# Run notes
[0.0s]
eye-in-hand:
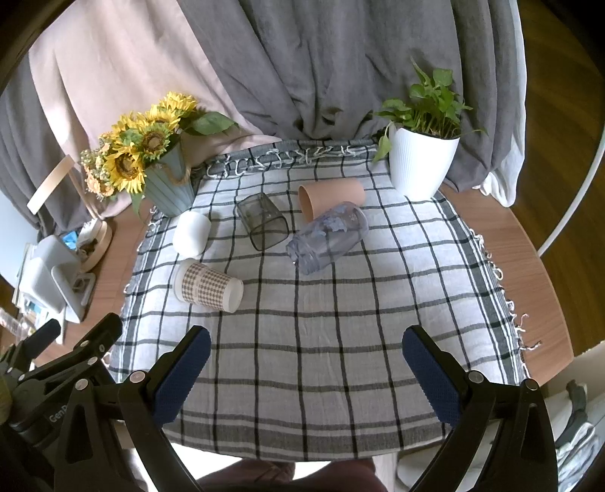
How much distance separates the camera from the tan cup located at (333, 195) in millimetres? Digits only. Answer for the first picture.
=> 376
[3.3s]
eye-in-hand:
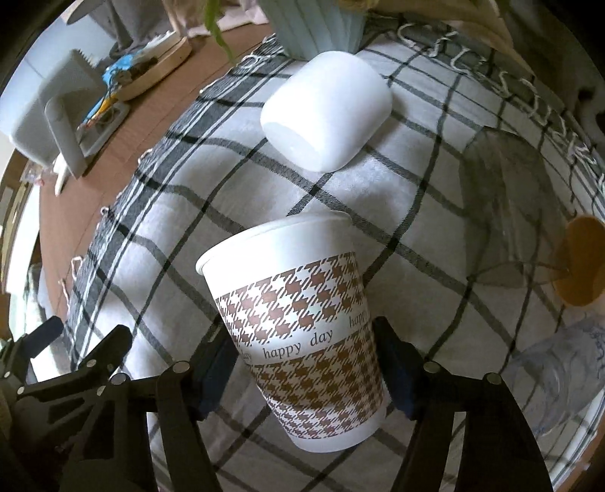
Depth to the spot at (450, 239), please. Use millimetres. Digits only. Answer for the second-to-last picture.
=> 367
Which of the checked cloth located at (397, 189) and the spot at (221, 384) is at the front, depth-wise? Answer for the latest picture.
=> spot at (221, 384)
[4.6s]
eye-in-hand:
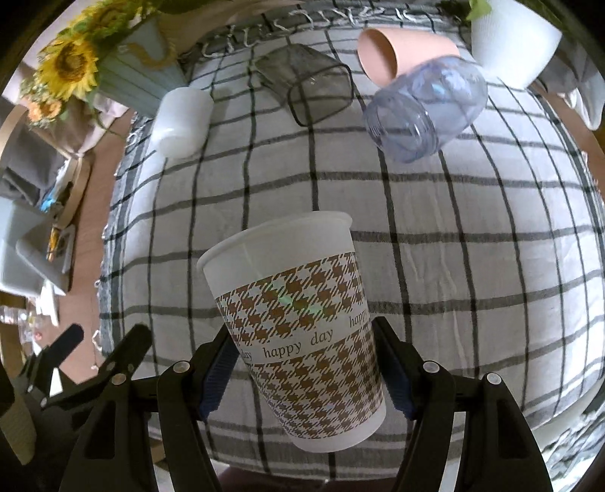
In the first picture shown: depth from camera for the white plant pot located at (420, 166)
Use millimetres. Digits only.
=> 365
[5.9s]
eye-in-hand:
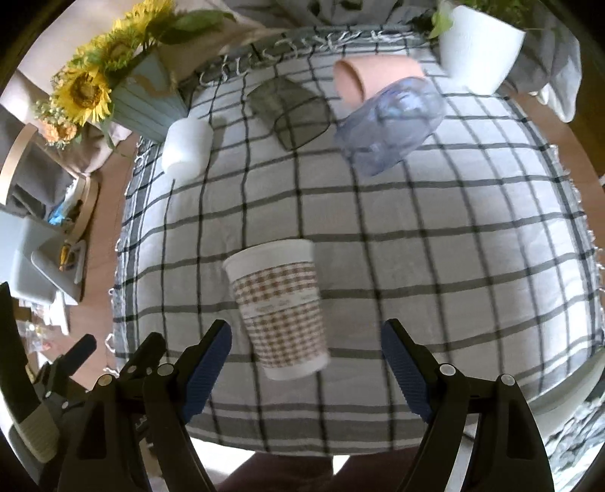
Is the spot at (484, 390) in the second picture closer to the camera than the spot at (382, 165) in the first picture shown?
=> yes
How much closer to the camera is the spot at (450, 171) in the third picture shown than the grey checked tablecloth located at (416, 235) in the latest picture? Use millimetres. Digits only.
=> 35
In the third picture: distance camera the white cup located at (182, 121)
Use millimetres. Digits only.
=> 178
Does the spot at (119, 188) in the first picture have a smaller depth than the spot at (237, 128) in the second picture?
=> no
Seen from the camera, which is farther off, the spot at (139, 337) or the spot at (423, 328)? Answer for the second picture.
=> spot at (139, 337)
